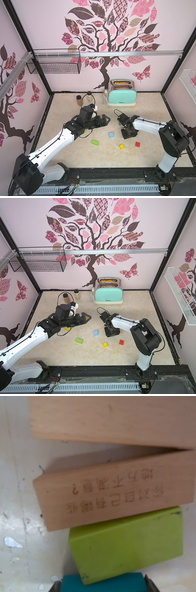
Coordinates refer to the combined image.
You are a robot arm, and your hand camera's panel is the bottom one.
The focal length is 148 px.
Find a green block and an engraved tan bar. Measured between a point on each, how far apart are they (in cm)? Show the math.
Green block: at (125, 544), depth ≈ 8.1 cm
Engraved tan bar: at (114, 492), depth ≈ 7.1 cm
Offset in the image plane ≈ 2.7 cm
Depth offset = 8.1 - 7.1 = 1.0 cm
Total distance = √(offset in the image plane² + depth offset²) = √(2.7² + 1.0²) = 2.9 cm
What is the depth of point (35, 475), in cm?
7.7
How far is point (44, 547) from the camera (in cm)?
9.2
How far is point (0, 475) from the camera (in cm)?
7.5
